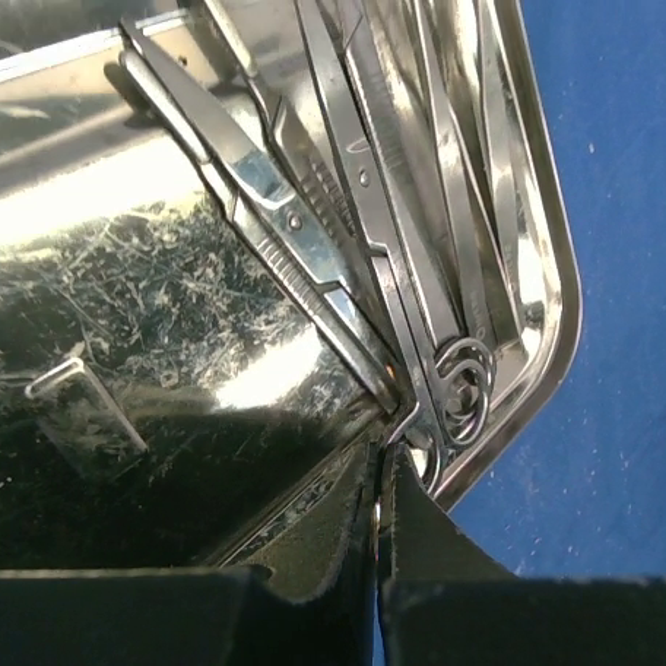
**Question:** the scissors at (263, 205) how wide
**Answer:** That'd be about 0.6 inches.

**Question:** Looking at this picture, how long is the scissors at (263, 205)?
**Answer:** It's 3.9 inches long.

